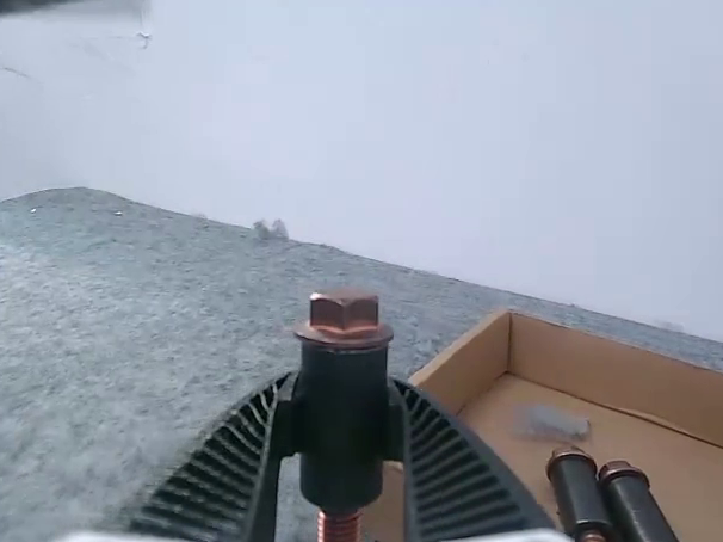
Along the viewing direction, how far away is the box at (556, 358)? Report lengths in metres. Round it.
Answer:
0.30 m
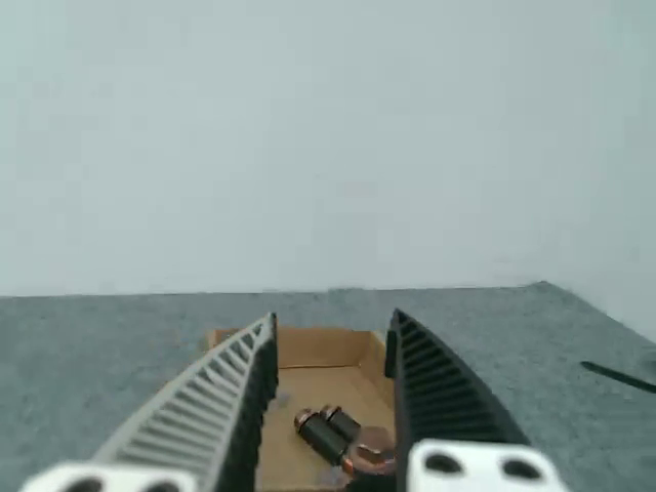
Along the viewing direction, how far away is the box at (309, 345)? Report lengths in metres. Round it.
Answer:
0.40 m
